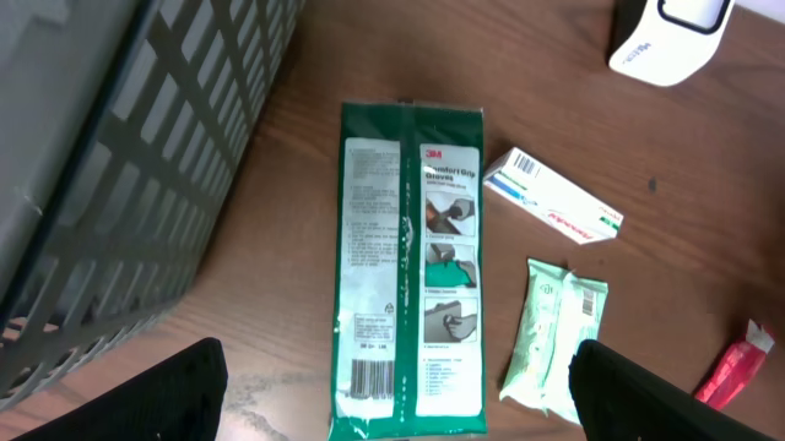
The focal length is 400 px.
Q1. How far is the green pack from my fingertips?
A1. ~25.7 centimetres

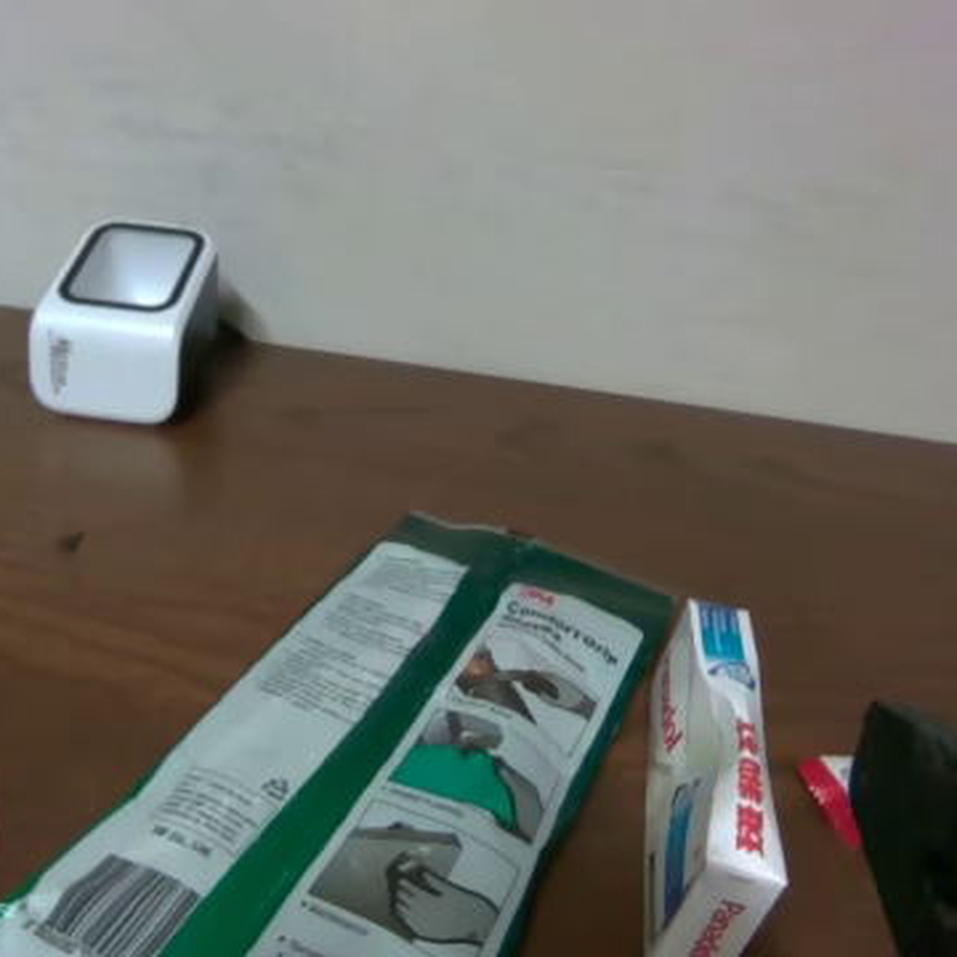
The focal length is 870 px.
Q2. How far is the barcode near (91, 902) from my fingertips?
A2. ~19.1 centimetres

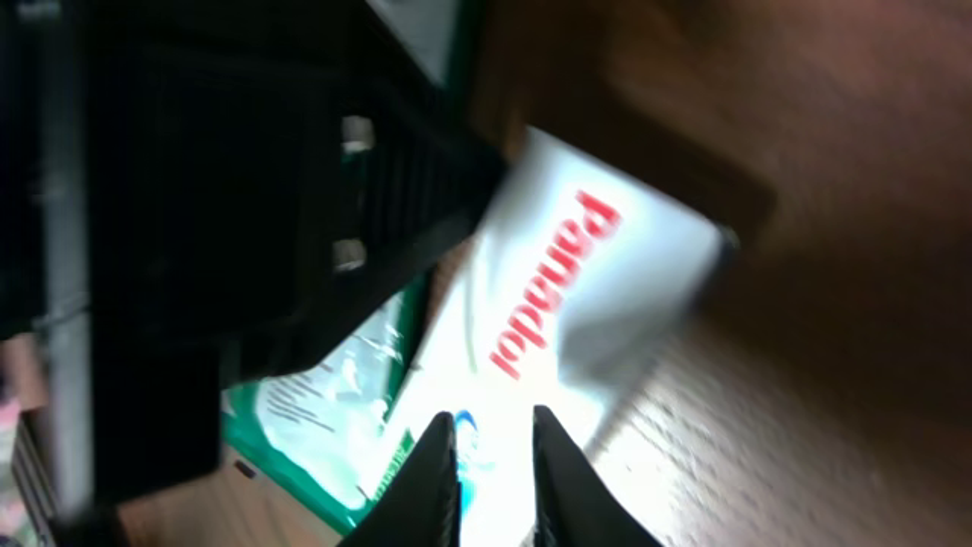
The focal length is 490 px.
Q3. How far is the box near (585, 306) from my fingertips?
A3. ~4.9 centimetres

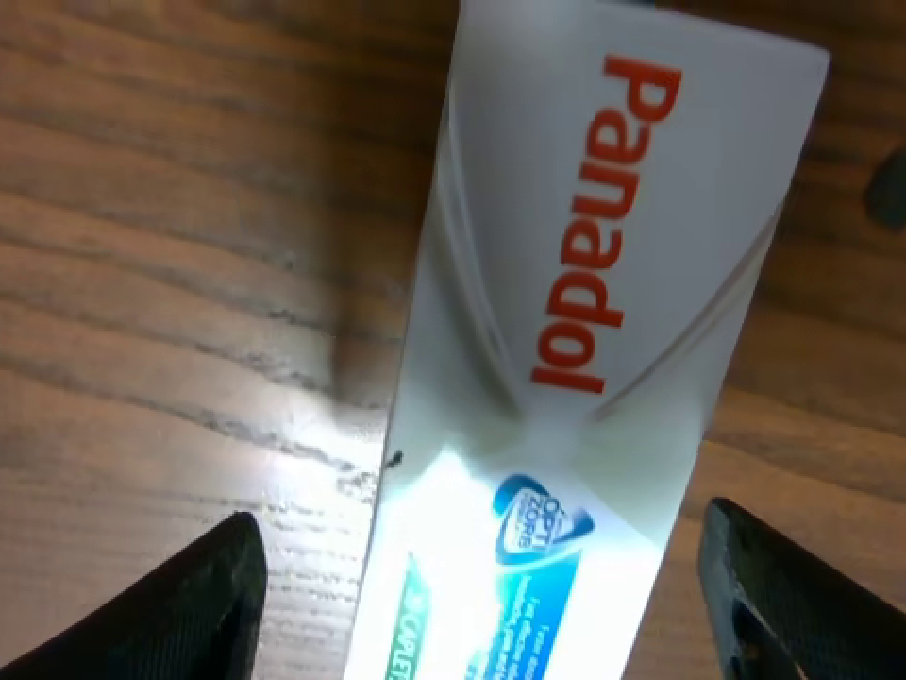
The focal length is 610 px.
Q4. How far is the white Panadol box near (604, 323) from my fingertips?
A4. ~4.2 centimetres

